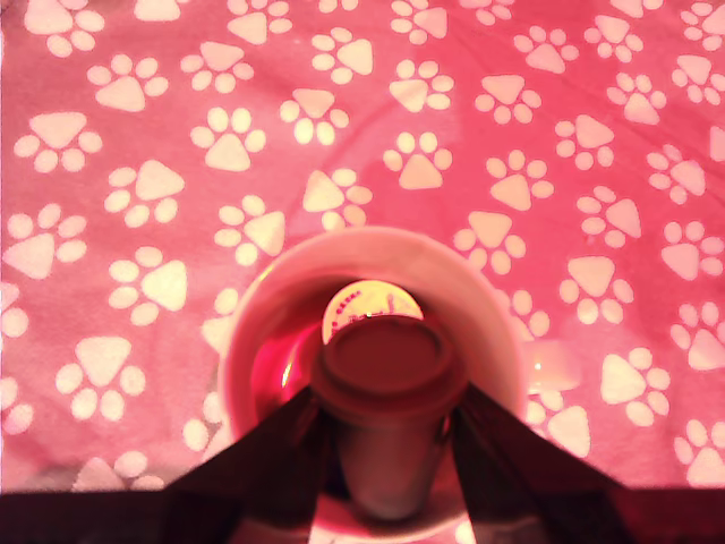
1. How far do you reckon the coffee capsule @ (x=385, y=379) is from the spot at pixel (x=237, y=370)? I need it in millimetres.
~51 mm.
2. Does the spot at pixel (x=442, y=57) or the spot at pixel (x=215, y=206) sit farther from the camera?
The spot at pixel (x=442, y=57).
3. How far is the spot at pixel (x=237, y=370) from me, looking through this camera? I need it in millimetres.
~135 mm.
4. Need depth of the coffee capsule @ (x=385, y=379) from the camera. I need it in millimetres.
~102 mm.
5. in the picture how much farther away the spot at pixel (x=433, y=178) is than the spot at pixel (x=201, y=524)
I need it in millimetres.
~185 mm.
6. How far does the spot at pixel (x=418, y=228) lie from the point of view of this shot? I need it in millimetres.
~236 mm.
